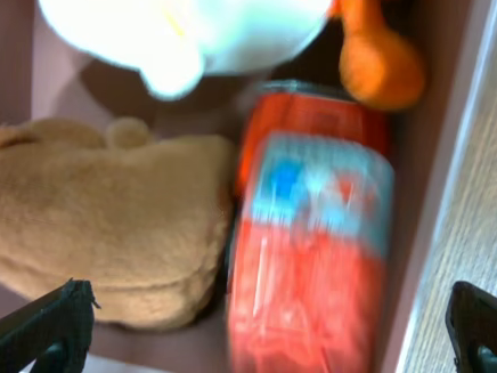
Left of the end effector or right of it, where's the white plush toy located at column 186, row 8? Left.
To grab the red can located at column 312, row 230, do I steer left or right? Right.
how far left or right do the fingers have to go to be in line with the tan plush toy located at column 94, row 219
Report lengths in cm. Left 6.1 cm.
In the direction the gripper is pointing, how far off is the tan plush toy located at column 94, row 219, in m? 0.035 m.
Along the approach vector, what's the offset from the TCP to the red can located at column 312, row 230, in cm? 2.8 cm.
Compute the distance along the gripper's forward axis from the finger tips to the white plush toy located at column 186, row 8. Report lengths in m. 0.066 m.
